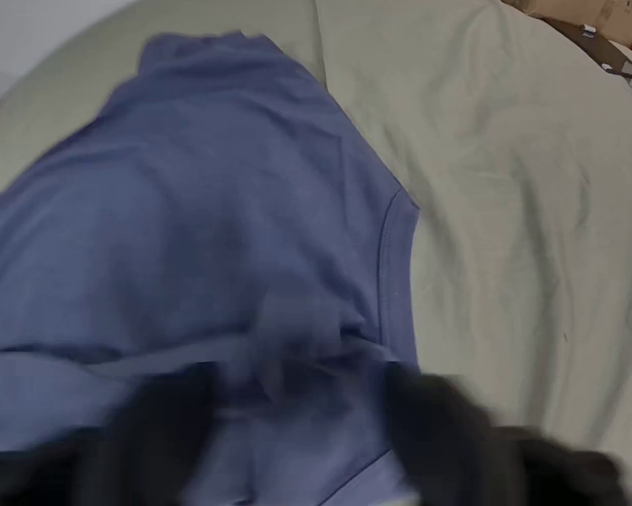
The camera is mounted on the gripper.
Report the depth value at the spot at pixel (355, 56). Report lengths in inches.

It's roughly 9.2 in from the lens.

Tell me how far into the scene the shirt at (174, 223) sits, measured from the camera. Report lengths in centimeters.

Maybe 20.3 cm.

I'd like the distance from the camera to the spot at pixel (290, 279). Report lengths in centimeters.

That's 18.8 cm.

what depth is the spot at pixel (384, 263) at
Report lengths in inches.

Roughly 6.3 in.

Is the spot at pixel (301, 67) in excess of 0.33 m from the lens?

no

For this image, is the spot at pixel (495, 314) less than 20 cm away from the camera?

yes

